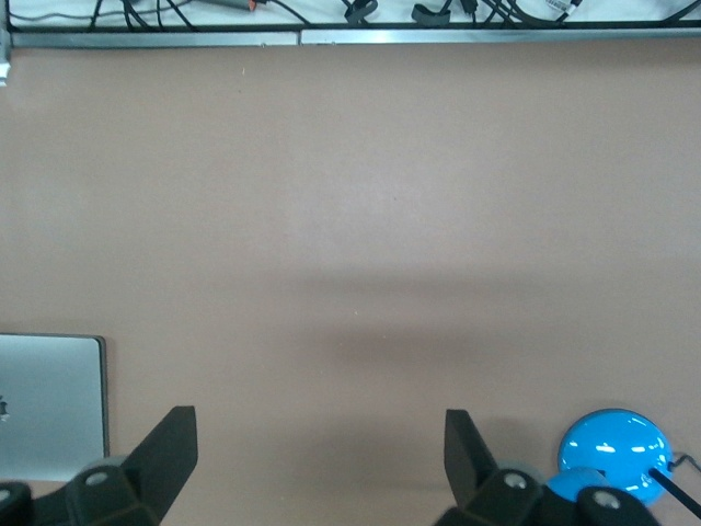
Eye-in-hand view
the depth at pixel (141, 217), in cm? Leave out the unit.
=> 57.3
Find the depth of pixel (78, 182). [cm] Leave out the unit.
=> 57.4
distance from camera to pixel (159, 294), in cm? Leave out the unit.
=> 58.0
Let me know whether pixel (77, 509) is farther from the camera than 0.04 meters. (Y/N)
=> Y
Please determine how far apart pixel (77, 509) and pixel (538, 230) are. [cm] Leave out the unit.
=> 54.6
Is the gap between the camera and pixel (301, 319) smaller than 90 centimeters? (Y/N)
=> Y
